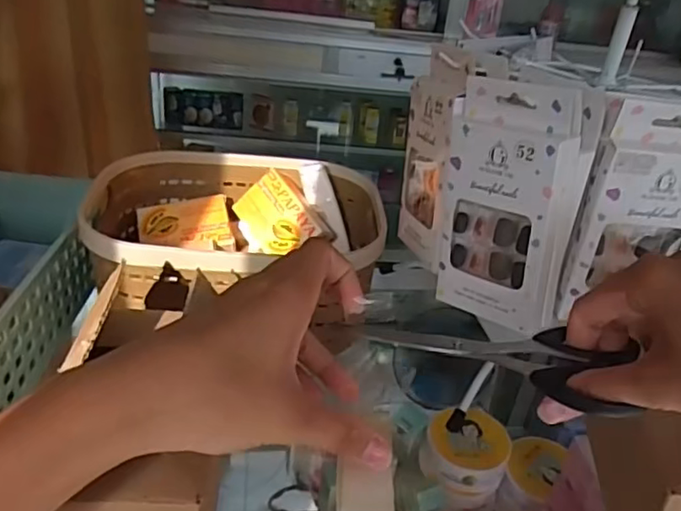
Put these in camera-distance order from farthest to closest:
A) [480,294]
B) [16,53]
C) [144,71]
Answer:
[144,71] > [16,53] > [480,294]

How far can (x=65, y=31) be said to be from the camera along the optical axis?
41.28 inches

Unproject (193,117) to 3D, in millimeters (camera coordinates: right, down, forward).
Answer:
(-417, -392, 1748)

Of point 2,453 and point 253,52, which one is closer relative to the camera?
point 2,453

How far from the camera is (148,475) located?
26.0 cm

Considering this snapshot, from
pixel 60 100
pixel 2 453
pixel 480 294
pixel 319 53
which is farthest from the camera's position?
pixel 319 53

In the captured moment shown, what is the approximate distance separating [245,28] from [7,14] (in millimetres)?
836

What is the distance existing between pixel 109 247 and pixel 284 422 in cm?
21.9

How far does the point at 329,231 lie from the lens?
518mm

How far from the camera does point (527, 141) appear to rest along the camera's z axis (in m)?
0.329

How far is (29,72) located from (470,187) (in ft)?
2.917

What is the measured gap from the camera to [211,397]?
0.731 feet

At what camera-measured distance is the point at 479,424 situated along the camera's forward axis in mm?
606

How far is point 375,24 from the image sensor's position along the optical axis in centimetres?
181.5

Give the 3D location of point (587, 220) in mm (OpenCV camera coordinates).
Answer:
(148, -21, 361)

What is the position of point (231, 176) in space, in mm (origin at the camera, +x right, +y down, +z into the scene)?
(-95, -69, 535)

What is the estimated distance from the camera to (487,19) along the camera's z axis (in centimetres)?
178.1

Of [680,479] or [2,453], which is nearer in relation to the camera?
[2,453]

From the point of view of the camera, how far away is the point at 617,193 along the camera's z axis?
34.5cm

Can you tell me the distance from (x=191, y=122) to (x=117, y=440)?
1652 millimetres

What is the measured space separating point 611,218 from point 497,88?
0.101 m

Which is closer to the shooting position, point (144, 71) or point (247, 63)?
point (144, 71)

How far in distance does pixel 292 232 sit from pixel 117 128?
932 mm
